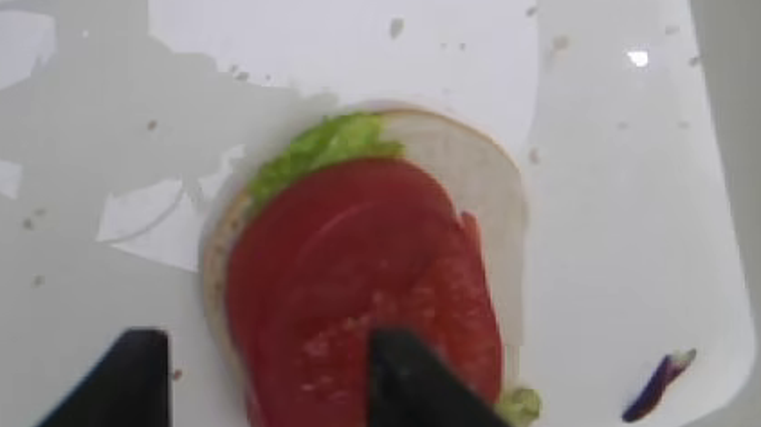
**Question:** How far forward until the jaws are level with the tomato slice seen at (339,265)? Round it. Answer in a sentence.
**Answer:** Only counting the approach direction, the tomato slice seen at (339,265) is forward of the fingertip plane by 8 centimetres.

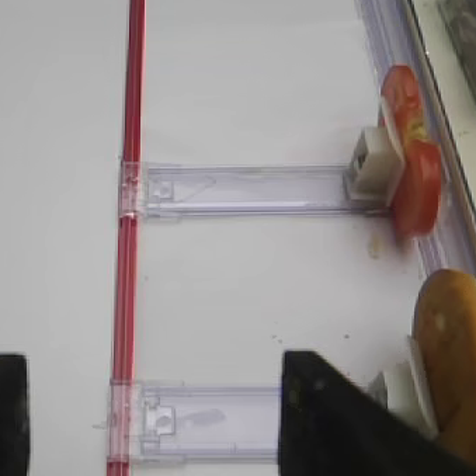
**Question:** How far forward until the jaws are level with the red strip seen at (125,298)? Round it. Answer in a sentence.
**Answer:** Only counting the approach direction, the red strip seen at (125,298) is forward of the fingertip plane by 23 centimetres.

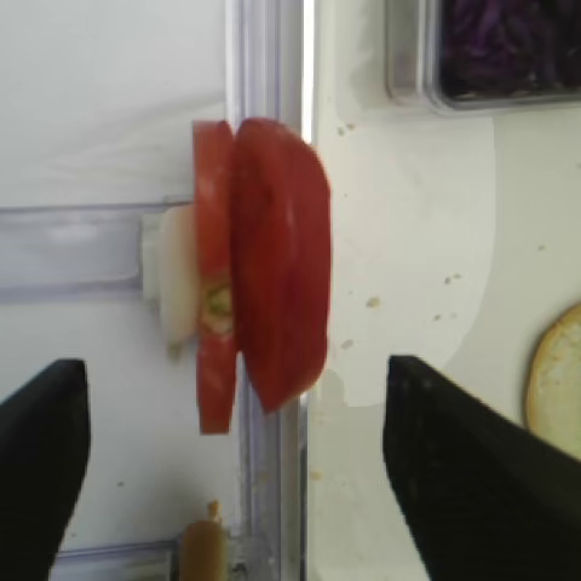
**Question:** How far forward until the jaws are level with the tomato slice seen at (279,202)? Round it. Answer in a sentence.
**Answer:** Only counting the approach direction, the tomato slice seen at (279,202) is forward of the fingertip plane by 5 centimetres.

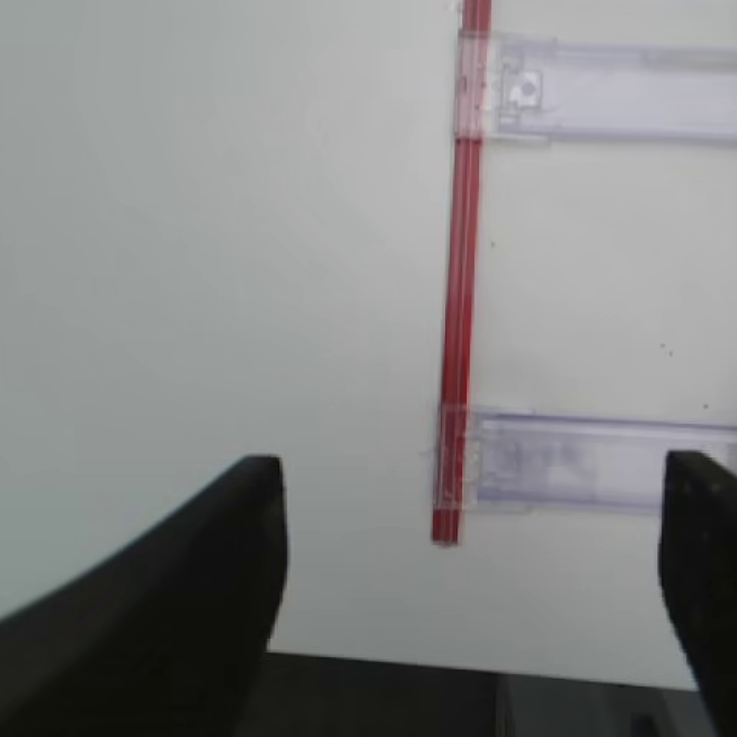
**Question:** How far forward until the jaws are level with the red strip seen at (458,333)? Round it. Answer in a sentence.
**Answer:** Only counting the approach direction, the red strip seen at (458,333) is forward of the fingertip plane by 17 centimetres.

